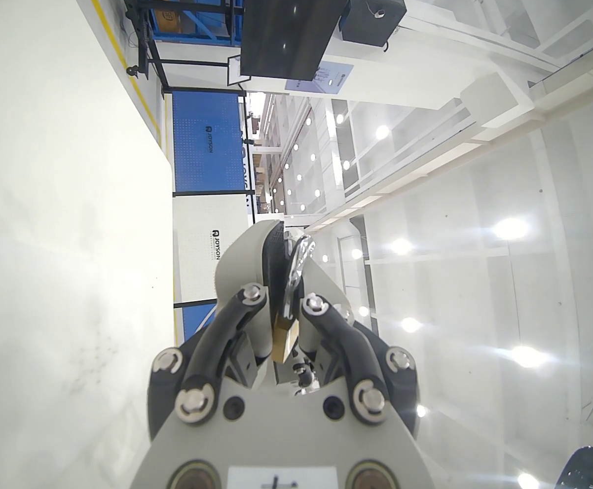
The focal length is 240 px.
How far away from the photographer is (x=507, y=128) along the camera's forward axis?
446.8 cm

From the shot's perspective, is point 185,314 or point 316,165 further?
point 316,165

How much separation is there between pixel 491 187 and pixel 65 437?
7034 mm

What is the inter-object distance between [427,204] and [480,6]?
13.694 feet

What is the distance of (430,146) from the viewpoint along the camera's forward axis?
5.752 meters

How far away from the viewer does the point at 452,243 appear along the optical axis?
6.075 meters

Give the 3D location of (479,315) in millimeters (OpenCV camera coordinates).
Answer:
(4468, 1726, 5648)

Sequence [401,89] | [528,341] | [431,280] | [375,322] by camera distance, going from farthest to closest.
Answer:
[375,322]
[431,280]
[528,341]
[401,89]

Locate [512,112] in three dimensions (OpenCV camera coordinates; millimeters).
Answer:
(3496, -2136, 3606)

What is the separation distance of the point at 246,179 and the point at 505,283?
235.11 inches

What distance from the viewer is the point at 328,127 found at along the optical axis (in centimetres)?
761.2

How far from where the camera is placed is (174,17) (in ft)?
7.391

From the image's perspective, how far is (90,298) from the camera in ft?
0.826

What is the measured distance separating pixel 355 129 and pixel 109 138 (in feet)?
25.629

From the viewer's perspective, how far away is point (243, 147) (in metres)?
3.361

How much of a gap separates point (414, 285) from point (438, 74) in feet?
17.540

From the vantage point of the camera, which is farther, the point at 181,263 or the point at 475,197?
the point at 475,197

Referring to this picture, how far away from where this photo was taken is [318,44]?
2169 mm

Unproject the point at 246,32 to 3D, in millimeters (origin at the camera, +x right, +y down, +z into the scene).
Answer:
(-445, -1887, 1996)

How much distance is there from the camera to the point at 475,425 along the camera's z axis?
5804mm

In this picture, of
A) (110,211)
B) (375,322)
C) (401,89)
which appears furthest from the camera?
(375,322)

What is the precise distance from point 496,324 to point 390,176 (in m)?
4.368

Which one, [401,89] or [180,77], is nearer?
[180,77]
